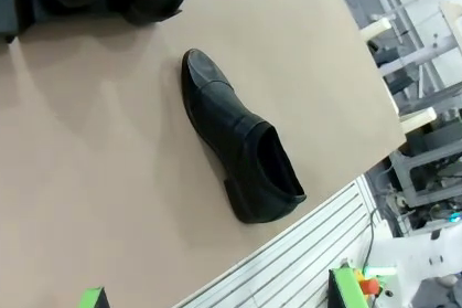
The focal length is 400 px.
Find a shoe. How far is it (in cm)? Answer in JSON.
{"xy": [262, 188], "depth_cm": 51.6}
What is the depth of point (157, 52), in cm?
56.5
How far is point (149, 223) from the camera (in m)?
0.491
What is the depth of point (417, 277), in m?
0.865
